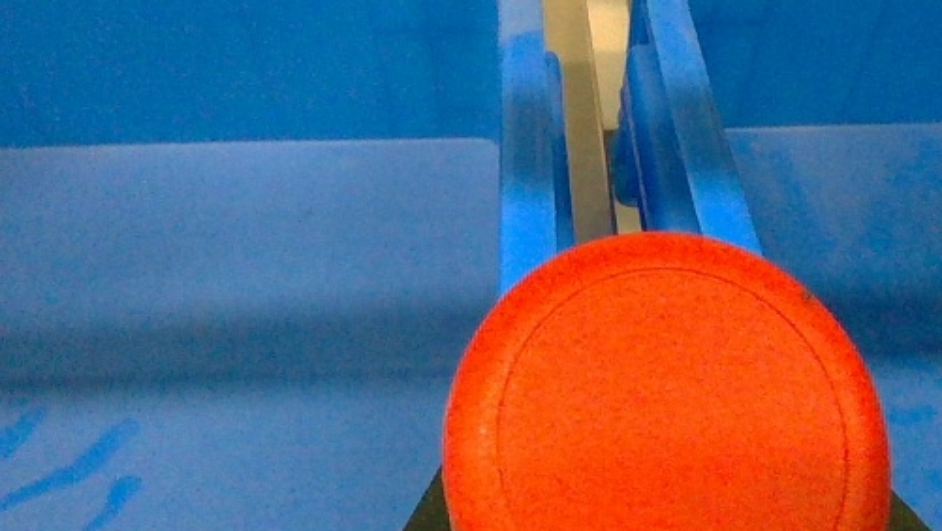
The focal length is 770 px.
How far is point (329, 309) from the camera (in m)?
0.37
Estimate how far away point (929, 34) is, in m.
0.41
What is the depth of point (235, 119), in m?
0.42
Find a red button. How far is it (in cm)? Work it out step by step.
Position in the image: (666, 445)
Opposite edges: (444, 442), (888, 442)
Apparent span = 888 - 444 = 444 px
Real span: about 3.7 cm
Depth = focal length * real span / apparent span = 770 * 3.7 / 444 = 6.4 cm
